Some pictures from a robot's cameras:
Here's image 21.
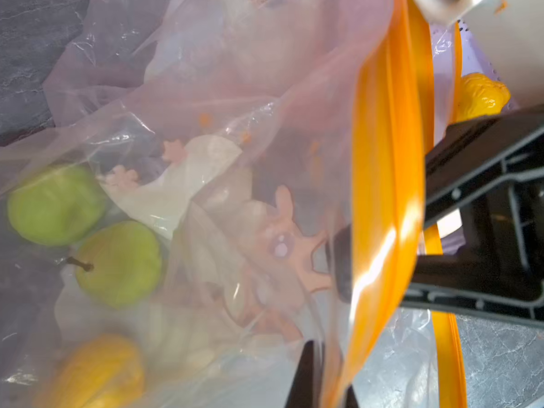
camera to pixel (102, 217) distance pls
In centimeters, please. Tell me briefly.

In camera coordinates, pixel (102, 217) has a depth of 34.3 cm.

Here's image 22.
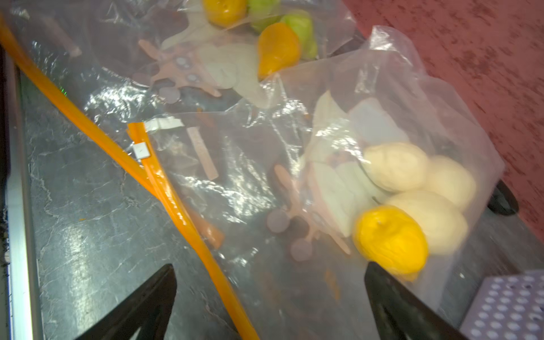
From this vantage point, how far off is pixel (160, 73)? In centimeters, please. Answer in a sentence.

From where the picture was taken, pixel (160, 73) is about 25.6 cm away.

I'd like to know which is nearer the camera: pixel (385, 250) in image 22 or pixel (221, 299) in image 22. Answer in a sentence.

Out of pixel (385, 250) in image 22 and pixel (221, 299) in image 22, closest to the camera is pixel (221, 299) in image 22.

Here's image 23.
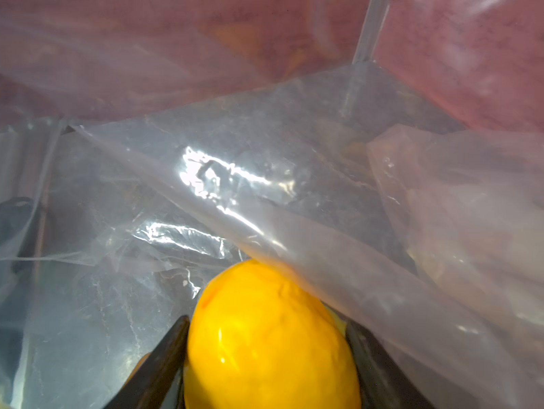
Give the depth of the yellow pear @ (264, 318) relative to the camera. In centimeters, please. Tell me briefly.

The yellow pear @ (264, 318) sits 7.4 cm from the camera.

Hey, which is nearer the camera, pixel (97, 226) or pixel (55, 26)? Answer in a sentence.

Between pixel (97, 226) and pixel (55, 26), the one more in the foreground is pixel (97, 226).

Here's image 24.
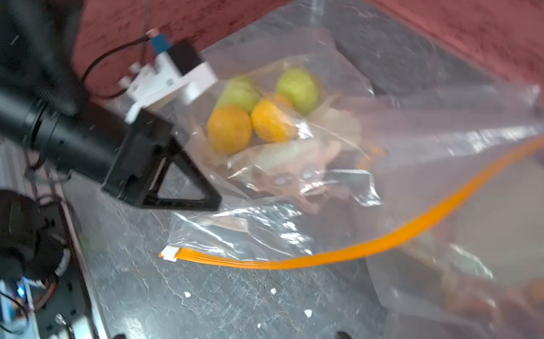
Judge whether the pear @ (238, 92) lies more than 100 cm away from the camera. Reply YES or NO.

NO.

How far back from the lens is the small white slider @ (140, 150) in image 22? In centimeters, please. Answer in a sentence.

Judging by eye, the small white slider @ (140, 150) in image 22 is 17.2 cm from the camera.

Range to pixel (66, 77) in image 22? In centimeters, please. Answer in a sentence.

Relative to the camera, pixel (66, 77) in image 22 sits at a depth of 21.0 cm.

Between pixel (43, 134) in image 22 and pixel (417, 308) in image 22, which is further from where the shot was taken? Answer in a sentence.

Between pixel (417, 308) in image 22 and pixel (43, 134) in image 22, the object deeper in the scene is pixel (43, 134) in image 22.

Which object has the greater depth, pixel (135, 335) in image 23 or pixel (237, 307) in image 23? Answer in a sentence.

Ranking pixel (135, 335) in image 23 and pixel (237, 307) in image 23 by depth, the farther comes out as pixel (135, 335) in image 23.

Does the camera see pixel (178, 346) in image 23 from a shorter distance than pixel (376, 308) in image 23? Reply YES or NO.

YES.

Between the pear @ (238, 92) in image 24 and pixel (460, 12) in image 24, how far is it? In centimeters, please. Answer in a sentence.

Pixel (460, 12) in image 24 and the pear @ (238, 92) in image 24 are 41.9 cm apart.

